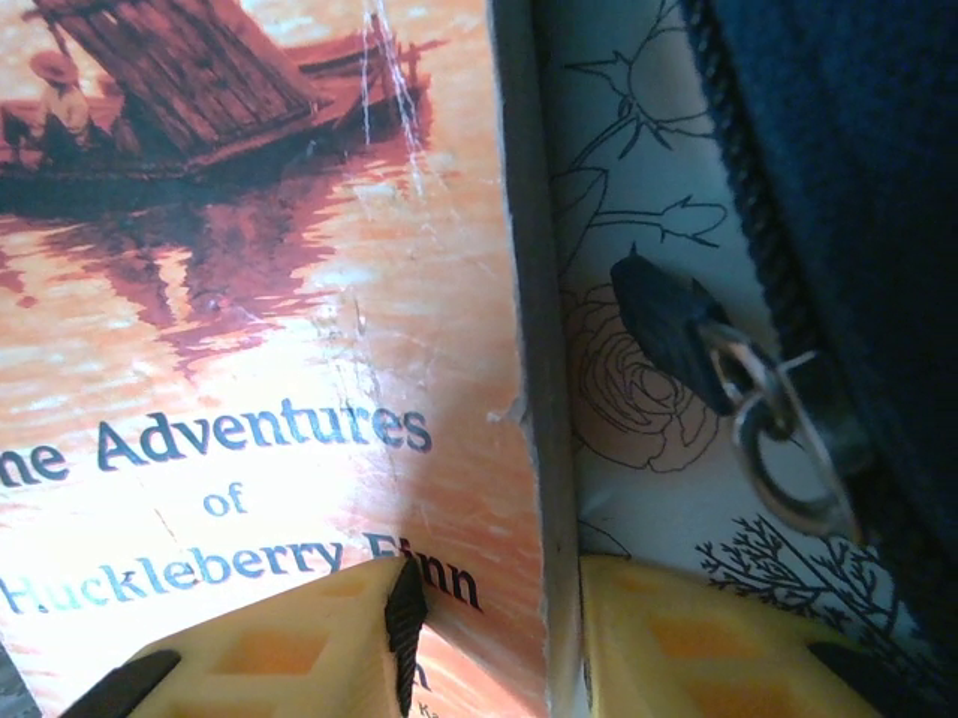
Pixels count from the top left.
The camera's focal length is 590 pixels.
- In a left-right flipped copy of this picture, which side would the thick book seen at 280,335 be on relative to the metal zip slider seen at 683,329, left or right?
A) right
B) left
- A
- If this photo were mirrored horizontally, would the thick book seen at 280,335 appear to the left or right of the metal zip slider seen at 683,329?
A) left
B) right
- B
